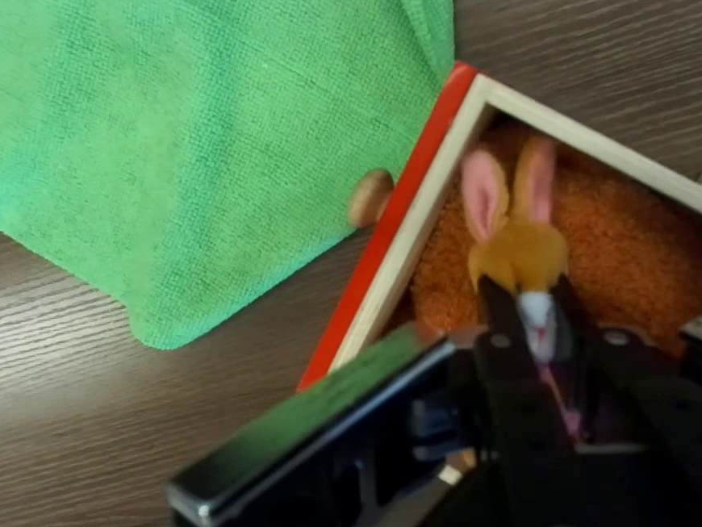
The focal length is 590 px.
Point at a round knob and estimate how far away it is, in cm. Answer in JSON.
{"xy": [372, 191], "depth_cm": 23.2}
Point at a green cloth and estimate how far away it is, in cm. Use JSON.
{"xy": [178, 96], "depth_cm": 25.4}
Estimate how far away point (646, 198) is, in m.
0.18
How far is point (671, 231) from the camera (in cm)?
18.0
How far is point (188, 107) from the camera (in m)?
0.25
